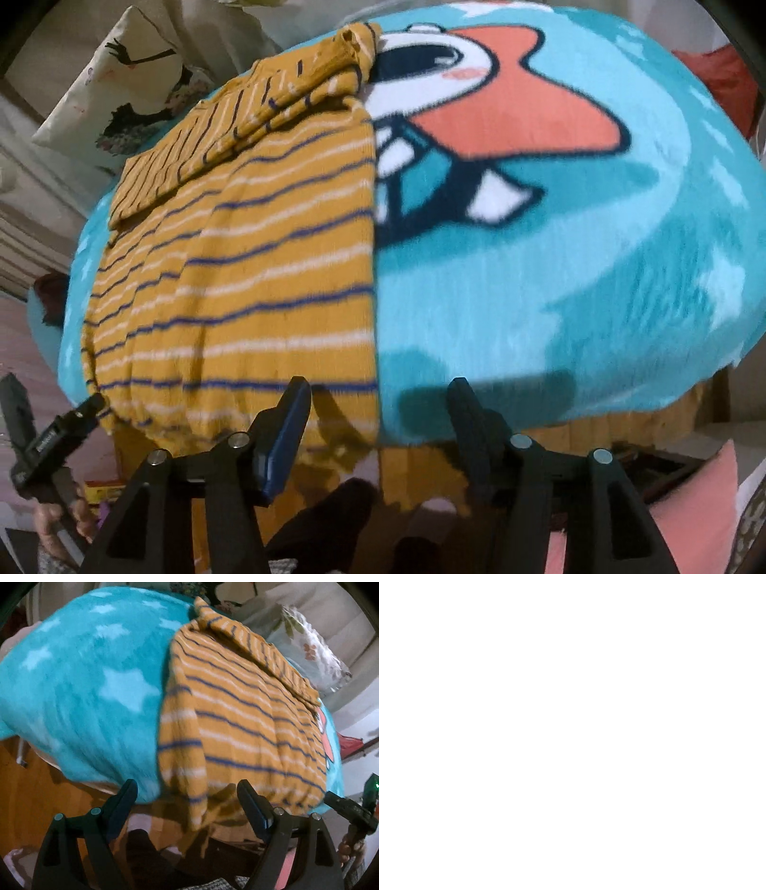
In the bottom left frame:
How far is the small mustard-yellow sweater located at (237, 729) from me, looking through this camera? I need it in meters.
Approx. 0.140m.
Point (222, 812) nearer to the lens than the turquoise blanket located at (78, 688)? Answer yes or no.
No.
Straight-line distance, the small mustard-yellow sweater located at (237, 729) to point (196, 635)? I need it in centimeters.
Approx. 15.9cm.
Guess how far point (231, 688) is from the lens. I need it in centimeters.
Approx. 16.0cm.
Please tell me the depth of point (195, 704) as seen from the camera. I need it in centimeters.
Approx. 13.2cm.
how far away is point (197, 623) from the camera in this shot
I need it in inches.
Approx. 7.4in.
